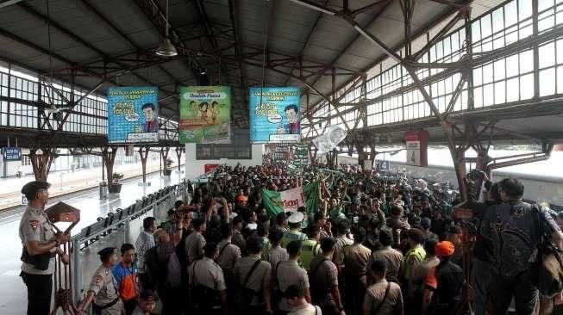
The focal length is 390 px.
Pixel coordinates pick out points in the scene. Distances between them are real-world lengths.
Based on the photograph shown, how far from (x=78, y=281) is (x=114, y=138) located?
8.37 metres

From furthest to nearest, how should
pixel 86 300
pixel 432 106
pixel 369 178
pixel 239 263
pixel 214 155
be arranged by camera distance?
pixel 214 155, pixel 369 178, pixel 432 106, pixel 239 263, pixel 86 300

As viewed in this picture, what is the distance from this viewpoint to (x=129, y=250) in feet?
13.3

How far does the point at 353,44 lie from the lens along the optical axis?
40.3ft

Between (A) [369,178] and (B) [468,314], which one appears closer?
(B) [468,314]

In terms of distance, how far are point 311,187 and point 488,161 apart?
373 centimetres

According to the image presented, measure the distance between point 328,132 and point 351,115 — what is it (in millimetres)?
11149

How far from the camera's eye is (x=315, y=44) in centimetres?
1280

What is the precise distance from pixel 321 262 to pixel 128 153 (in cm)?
2373

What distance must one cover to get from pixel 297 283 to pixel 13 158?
597 inches

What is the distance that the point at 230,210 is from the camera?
8.26 m

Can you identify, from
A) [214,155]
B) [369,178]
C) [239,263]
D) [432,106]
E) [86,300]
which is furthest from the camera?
[214,155]

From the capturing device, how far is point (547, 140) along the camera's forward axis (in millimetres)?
8547

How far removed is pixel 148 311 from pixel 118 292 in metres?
0.38

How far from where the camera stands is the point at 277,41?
13328 millimetres

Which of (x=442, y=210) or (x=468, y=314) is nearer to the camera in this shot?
(x=468, y=314)

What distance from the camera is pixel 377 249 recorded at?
447 centimetres

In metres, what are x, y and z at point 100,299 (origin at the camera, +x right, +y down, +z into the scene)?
(-1.77, 1.39, 3.77)

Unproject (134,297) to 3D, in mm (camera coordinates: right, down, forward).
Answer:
(-1556, 1479, 4074)

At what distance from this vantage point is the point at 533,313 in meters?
3.21

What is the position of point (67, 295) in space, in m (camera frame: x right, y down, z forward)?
(-2.10, 1.36, 3.79)

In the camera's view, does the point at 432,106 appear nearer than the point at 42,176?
Yes

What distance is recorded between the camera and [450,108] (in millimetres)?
8812
